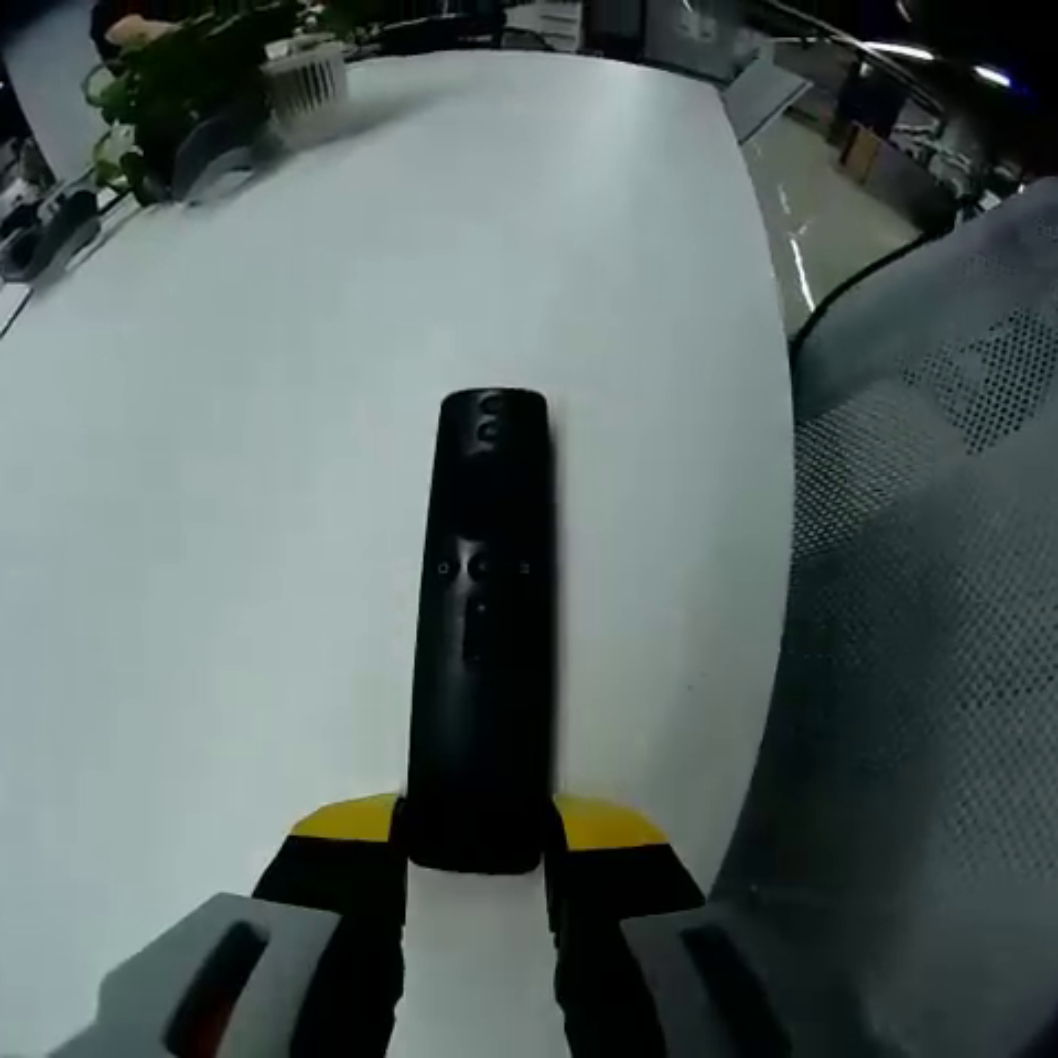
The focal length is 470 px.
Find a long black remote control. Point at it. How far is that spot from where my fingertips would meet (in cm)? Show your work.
Where the fingertips would meet: at (473, 745), depth ≈ 12.4 cm
Long black remote control: at (474, 816), depth ≈ 10.3 cm
Ahead = object depth − fingertip depth = 10.3 − 12.4 = -2.1 cm
Right of the fingertips ≈ 0.1 cm
Down from the fingertips ≈ 1.1 cm
Total distance = √(ahead² + right² + down²) = √((-2.1)² + 0.1² + 1.1²) = 2.4 cm
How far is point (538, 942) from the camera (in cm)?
10.6
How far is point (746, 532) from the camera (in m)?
0.15
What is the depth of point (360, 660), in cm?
13.8
